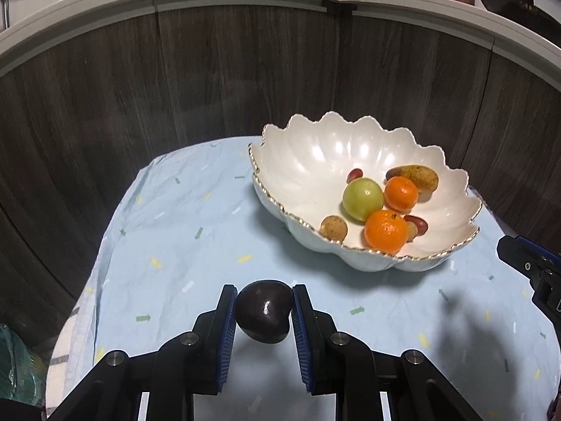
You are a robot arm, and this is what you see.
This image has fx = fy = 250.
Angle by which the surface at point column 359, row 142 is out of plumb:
41 deg
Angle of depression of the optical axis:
42 deg
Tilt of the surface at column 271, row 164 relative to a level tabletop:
58 deg
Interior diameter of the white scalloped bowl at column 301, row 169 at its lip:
27.5 centimetres
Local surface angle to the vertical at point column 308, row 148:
40 deg
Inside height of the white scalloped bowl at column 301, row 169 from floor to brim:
6.4 centimetres
